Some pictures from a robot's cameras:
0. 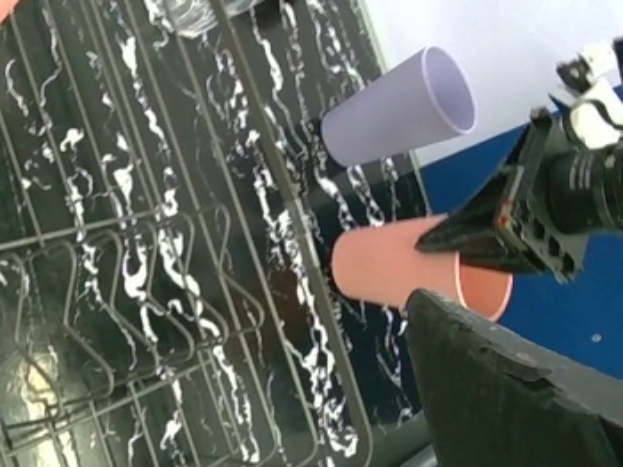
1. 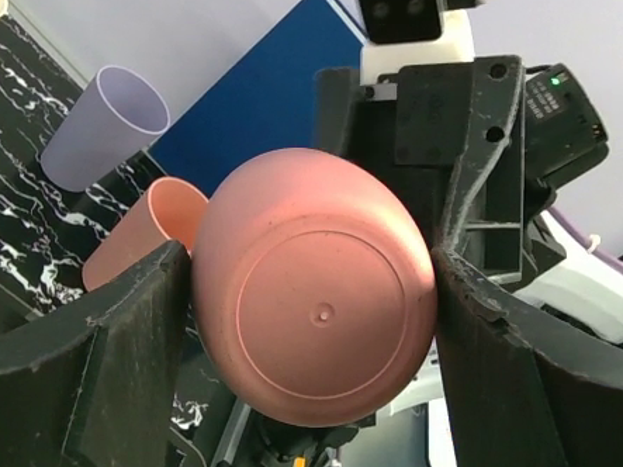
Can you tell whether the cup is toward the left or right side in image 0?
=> right
